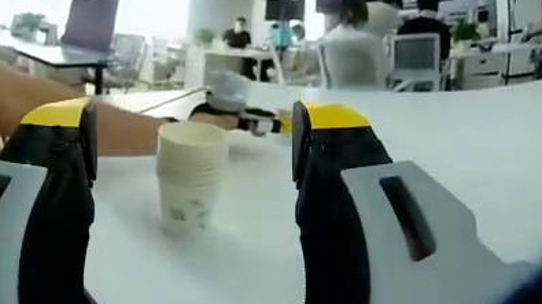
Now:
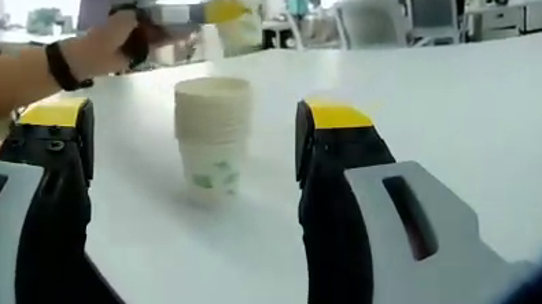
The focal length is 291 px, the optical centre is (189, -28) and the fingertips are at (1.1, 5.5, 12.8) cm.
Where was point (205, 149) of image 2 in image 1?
[181, 190]
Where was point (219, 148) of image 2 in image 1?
[194, 190]
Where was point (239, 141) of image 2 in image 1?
[213, 184]
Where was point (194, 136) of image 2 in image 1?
[172, 176]
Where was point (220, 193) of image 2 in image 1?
[192, 226]
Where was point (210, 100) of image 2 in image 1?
[189, 148]
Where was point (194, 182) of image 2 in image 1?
[170, 215]
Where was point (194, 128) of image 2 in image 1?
[173, 169]
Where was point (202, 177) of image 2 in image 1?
[178, 211]
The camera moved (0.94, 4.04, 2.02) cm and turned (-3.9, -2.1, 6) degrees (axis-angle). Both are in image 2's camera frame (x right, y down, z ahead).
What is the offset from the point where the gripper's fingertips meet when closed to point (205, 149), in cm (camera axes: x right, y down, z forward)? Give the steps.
Same point in image 1: (181, 190)
Lens distortion: too large to triangulate
Depth by eye ≈ 21.9 cm
Right of the camera ≈ 1.4 cm
Down from the camera ≈ 15.5 cm
From the fingertips = (right, down, depth) - fingertips = (1.4, 15.5, 21.9) - (1.1, 5.5, 12.8) = (0.3, 10.0, 9.1) cm
Would closing now pinch that exact spot? no
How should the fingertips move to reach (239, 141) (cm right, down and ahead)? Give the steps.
Same point in image 1: (213, 184)
Lens distortion: too large to triangulate
Depth by eye ≈ 22.3 cm
Right of the camera ≈ 4.4 cm
Down from the camera ≈ 15.0 cm
From the fingertips = (right, down, depth) - fingertips = (4.4, 15.0, 22.3) - (1.1, 5.5, 12.8) = (3.3, 9.5, 9.5) cm
Would closing now pinch that exact spot? no
